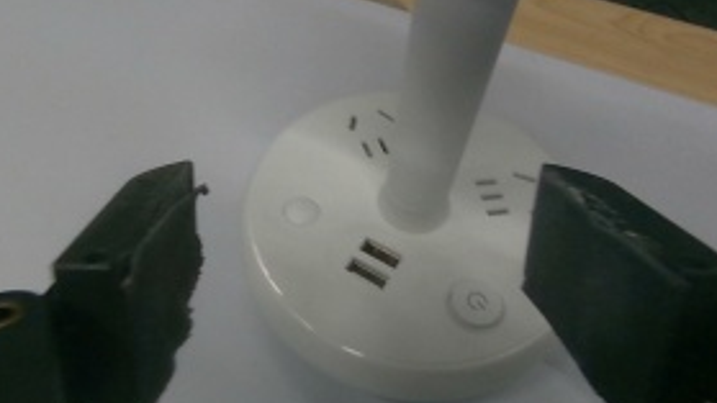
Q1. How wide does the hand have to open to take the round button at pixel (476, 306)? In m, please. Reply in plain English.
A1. That'd be about 0.015 m.

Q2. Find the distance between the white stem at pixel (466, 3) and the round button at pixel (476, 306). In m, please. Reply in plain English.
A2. Around 0.091 m.

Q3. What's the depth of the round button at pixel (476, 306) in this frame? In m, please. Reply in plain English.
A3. It's 0.166 m away.

